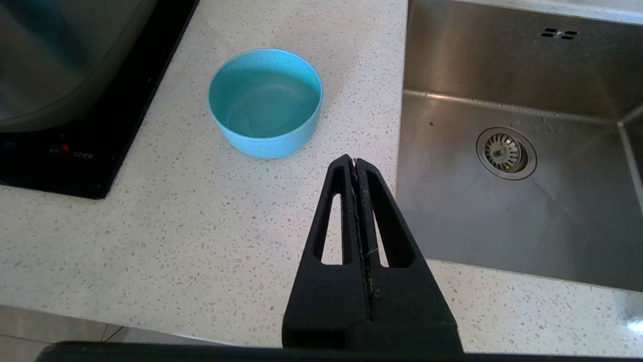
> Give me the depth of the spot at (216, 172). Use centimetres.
Depth: 32.5 centimetres.
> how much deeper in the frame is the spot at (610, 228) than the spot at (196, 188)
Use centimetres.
Just about 11.1 centimetres.
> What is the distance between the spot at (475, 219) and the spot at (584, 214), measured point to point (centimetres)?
The distance is about 15.3 centimetres.
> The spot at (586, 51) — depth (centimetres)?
Roughly 42.9 centimetres.
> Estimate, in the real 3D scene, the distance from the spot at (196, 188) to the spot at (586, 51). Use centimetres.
Around 51.9 centimetres, point to point.
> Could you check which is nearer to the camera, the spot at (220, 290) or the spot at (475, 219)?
The closer one is the spot at (220, 290).
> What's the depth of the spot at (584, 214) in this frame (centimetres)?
Depth: 43.8 centimetres.
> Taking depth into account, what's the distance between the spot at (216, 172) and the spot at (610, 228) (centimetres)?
I get 50.5 centimetres.
